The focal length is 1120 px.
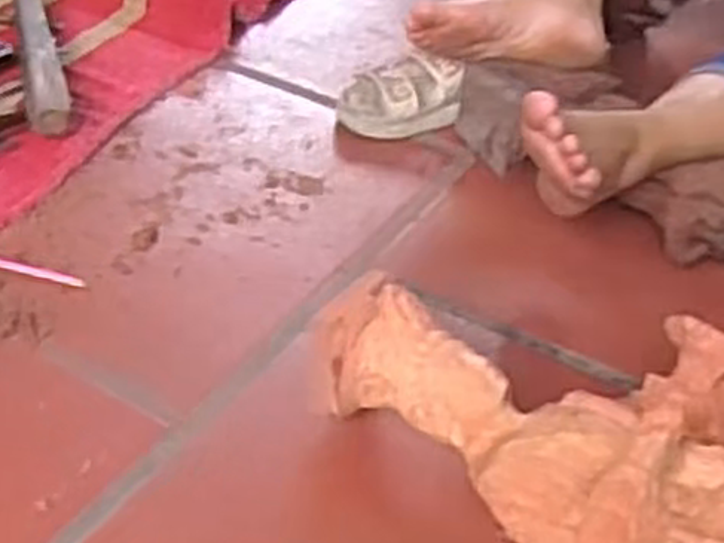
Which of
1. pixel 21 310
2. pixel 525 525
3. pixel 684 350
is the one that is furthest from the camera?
pixel 21 310

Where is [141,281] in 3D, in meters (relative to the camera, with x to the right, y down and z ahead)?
(-0.198, 0.009, 0.994)

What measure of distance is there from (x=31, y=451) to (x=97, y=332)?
13.7 centimetres

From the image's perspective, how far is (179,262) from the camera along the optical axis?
1027 millimetres

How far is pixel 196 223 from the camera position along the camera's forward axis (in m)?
1.082

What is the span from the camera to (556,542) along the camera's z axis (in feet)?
2.279

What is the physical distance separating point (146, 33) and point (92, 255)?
1.591 ft

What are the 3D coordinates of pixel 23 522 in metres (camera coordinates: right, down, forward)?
(-0.245, 0.183, 0.789)

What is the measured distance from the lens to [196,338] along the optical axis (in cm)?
95.3

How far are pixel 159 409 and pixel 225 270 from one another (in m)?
0.193

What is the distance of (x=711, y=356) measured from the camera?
0.833m

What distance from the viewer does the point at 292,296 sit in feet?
3.352

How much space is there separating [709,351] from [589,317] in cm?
23.2

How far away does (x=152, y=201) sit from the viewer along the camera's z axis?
1.102 metres

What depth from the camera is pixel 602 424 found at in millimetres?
763

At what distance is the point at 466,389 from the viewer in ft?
2.593

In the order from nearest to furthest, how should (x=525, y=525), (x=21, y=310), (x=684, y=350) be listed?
(x=525, y=525), (x=684, y=350), (x=21, y=310)

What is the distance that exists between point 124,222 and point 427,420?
1.352 ft

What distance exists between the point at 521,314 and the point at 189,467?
0.385 metres

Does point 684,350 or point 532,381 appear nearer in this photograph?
point 684,350

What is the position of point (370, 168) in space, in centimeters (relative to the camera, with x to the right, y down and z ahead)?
(0.7, -10.8, 120.3)

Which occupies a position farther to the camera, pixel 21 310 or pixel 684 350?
pixel 21 310
